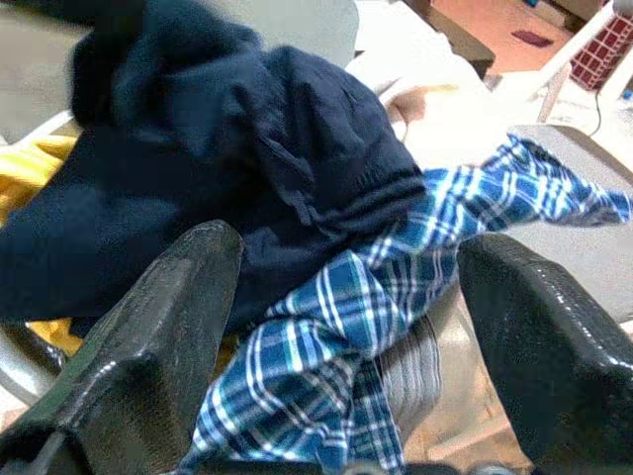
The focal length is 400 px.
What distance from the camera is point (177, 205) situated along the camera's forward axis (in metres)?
0.166

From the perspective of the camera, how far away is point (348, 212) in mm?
162

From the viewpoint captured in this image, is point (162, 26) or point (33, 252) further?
point (33, 252)

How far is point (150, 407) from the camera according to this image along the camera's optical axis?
0.060 meters

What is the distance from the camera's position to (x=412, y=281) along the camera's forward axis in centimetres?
17.6

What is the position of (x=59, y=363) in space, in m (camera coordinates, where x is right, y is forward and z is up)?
(-0.135, 0.207, -0.069)

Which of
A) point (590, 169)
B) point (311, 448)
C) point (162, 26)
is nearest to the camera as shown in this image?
point (162, 26)

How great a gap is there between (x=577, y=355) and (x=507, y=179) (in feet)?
0.440

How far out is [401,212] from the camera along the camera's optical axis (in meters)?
0.163

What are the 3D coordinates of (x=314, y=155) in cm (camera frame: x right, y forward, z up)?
(-0.1, 15.7, 3.0)

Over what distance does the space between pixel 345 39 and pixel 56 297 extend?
1.250ft

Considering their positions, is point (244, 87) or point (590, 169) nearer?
point (244, 87)

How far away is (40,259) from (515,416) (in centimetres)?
18.1

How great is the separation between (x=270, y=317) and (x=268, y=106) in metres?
0.089

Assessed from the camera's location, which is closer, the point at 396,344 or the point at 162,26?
the point at 162,26

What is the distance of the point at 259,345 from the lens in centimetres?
16.4

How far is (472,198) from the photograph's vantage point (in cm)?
16.9

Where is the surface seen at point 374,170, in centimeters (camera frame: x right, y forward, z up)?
(2.3, 16.0, 2.5)

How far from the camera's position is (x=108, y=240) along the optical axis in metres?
0.166

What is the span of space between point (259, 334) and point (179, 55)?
0.372 ft

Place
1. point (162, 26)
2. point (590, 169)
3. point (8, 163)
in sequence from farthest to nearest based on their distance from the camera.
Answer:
point (590, 169), point (8, 163), point (162, 26)

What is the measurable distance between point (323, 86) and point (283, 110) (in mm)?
18

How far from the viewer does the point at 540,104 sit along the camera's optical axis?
73.3cm
